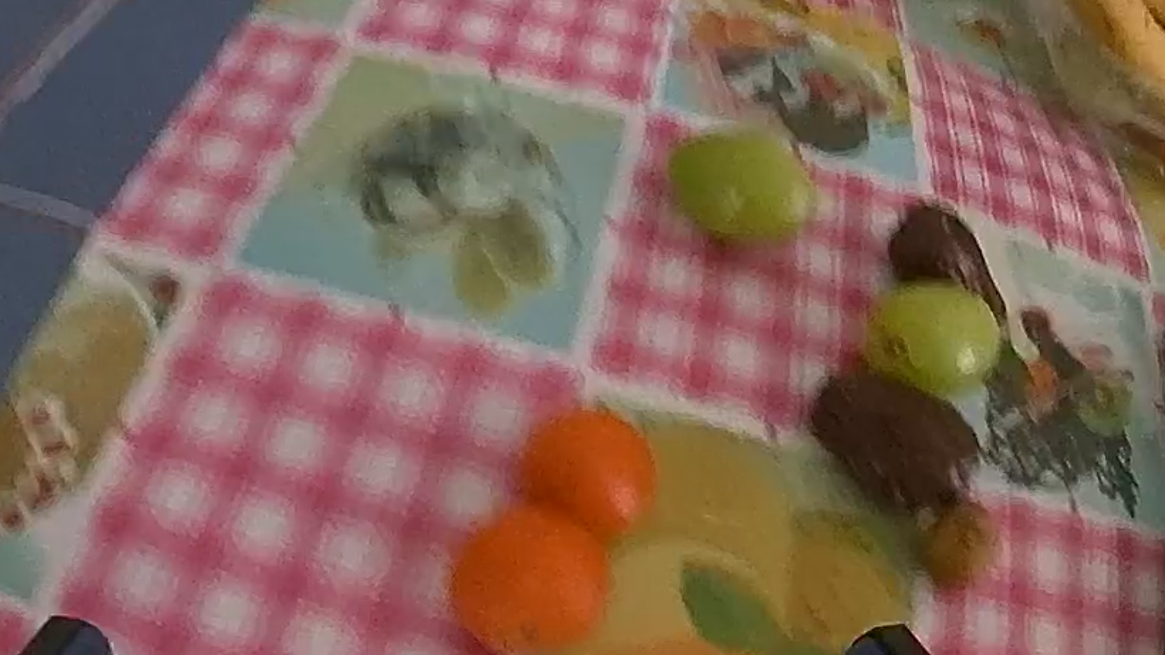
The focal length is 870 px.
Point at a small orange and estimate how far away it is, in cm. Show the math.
Location: (529, 584)
Opposite edges: (482, 641), (579, 525)
Apparent size = sqrt((579 - 482)^2 + (641 - 525)^2) = 151 px
Actual size: about 3.7 cm
Distance from the camera = focal length * actual size / apparent size = 870 * 3.7 / 151 = 21.3 cm
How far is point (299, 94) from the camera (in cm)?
32.2
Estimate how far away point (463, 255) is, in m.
0.287
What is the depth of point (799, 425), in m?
0.264
